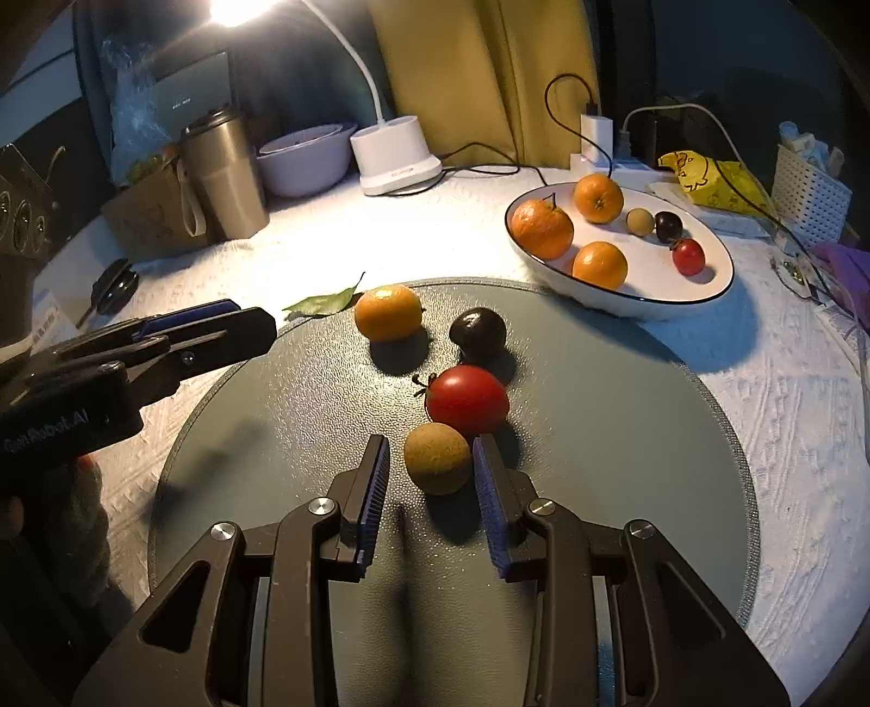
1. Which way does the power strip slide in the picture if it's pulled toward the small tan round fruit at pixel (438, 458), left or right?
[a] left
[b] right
a
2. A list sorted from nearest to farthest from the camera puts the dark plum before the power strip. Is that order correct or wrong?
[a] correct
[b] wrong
a
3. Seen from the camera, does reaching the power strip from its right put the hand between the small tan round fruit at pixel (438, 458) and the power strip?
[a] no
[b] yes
a
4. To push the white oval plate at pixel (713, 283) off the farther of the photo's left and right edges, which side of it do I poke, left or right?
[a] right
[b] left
a
